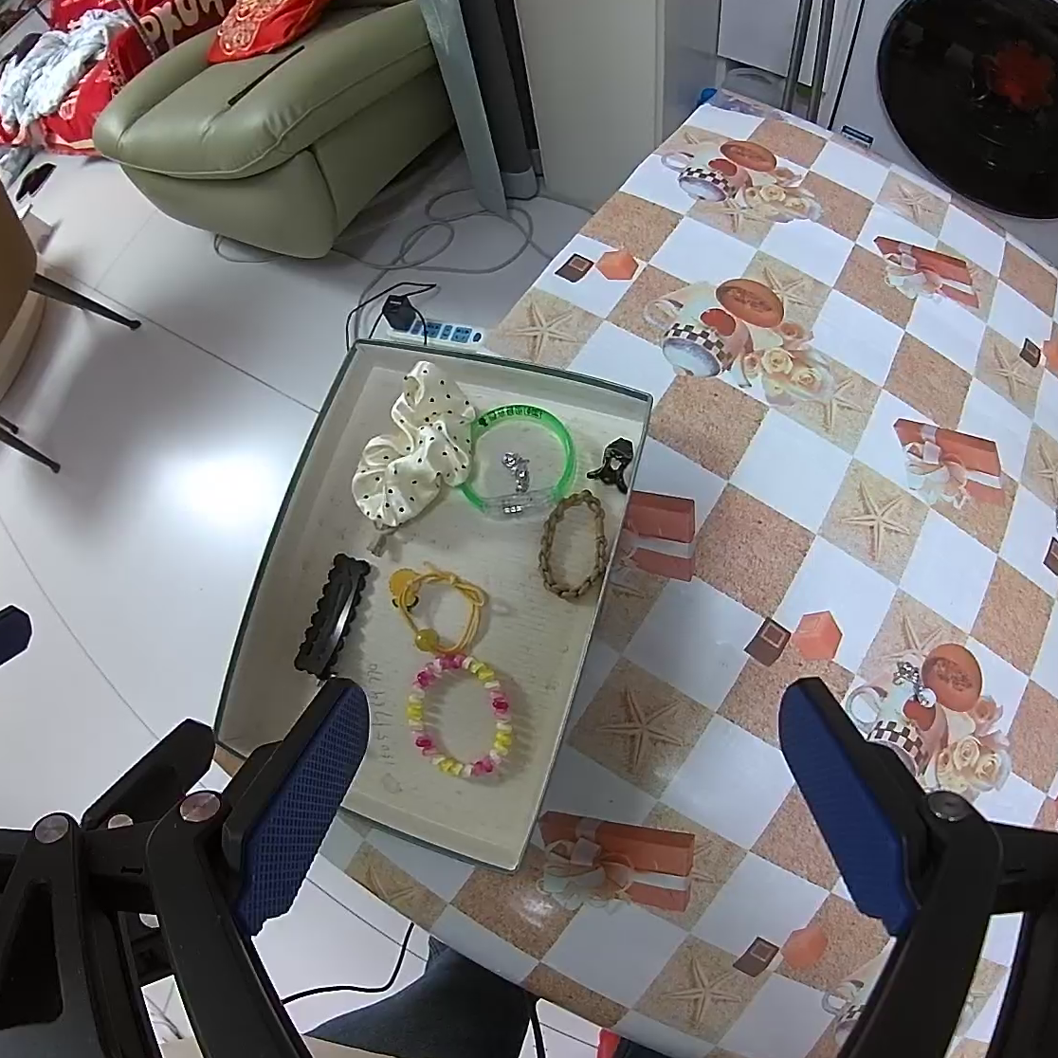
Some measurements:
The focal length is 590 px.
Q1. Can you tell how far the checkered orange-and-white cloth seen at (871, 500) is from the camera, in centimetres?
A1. About 35.1 centimetres from the camera.

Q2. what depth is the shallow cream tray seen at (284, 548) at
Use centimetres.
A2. The shallow cream tray seen at (284, 548) sits about 35.1 centimetres away.

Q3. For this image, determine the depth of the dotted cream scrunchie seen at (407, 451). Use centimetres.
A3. 35.2 centimetres, roughly.

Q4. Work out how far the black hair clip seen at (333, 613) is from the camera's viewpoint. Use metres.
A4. Somewhere near 0.344 metres.

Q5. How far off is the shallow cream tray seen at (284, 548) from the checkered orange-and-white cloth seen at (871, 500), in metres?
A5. Straight line: 0.388 metres.

